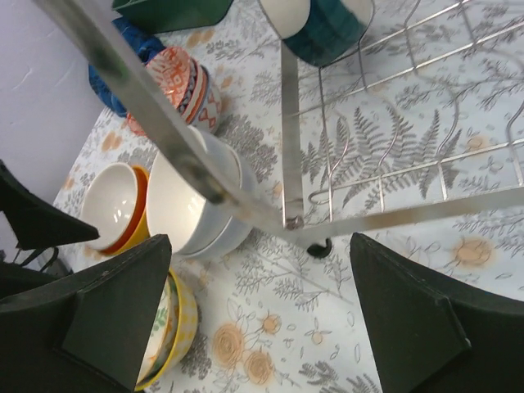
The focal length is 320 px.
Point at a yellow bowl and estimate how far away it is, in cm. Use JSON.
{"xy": [188, 315], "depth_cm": 30.3}
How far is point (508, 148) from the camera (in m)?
0.226
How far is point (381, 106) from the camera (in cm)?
29.7
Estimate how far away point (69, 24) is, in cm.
13.1
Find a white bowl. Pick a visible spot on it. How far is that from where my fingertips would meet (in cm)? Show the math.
Where the fingertips would meet: pixel (259, 241), depth ~ 14.9 cm
White bowl: pixel (110, 200), depth ~ 45.3 cm
Forward = object depth - fingertip depth = 45.3 - 14.9 = 30.4 cm
Right of the fingertips ~ -21.4 cm
Down from the fingertips ~ -1.9 cm
Total distance = sqrt(forward**2 + right**2 + down**2) = sqrt(30.4**2 + (-21.4)**2 + (-1.9)**2) = 37.2 cm
